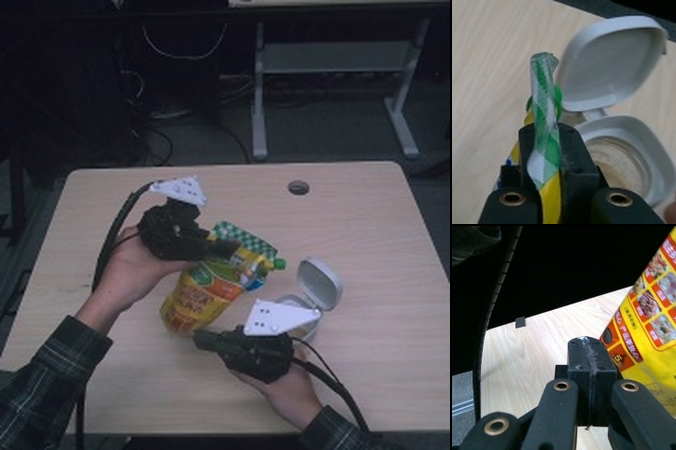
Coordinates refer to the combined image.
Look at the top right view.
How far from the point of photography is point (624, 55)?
0.23 m

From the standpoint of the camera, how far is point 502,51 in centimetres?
41.9

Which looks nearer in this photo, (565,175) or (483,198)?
(565,175)

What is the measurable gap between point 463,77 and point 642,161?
0.23 metres

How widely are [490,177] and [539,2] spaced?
30.9 centimetres

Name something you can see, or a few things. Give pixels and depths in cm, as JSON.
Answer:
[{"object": "container", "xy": [624, 151], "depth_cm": 26.4}, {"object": "pouch", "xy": [543, 134], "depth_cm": 8.8}]

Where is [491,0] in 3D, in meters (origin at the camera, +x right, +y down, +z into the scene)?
(-0.111, -0.170, 0.478)

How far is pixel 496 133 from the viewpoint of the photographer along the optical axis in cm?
34.0

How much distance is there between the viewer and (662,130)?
1.322ft

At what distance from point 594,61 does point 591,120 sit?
0.161ft

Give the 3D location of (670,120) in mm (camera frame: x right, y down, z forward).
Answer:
(132, 12, 417)

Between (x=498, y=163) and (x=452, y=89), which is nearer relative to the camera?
(x=498, y=163)

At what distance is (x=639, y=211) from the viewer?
2.73 inches

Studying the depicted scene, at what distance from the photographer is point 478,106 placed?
14.02 inches

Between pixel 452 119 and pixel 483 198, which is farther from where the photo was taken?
pixel 452 119

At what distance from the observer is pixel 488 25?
444mm

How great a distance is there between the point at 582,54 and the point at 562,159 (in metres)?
0.13

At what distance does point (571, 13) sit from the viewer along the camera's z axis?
50.2 centimetres
